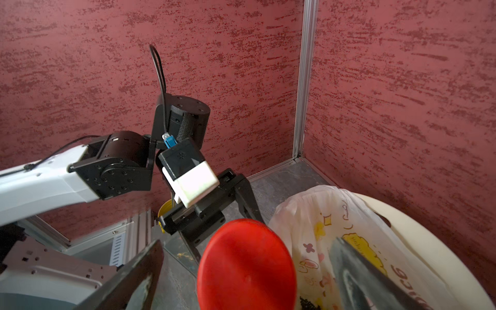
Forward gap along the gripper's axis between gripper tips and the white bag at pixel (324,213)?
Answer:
Approximately 7.3 inches.
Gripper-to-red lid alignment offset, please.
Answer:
Just 0.0 inches to the right and 1.0 inches down.
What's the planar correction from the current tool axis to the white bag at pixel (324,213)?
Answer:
In gripper coordinates, pointing the fingers straight at the white bag at pixel (324,213) calls for a shift of 5.9 inches to the right and 6.2 inches down.
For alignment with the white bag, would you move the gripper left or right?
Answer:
Looks like right.
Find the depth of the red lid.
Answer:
I'd say 4.3 inches.
